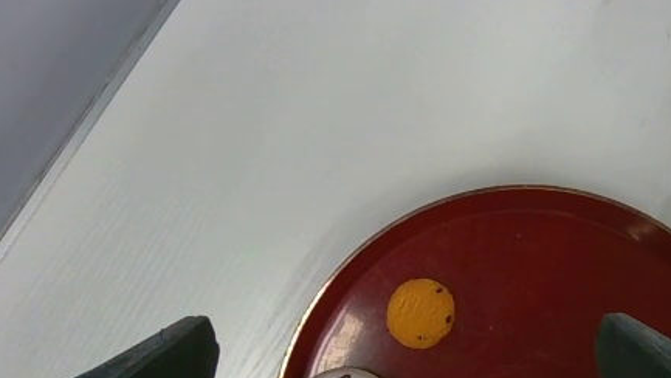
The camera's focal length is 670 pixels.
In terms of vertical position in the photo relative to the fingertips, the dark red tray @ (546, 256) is further up.
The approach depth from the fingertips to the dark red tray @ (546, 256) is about 18.2 cm.
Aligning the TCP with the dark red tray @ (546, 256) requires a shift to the right.
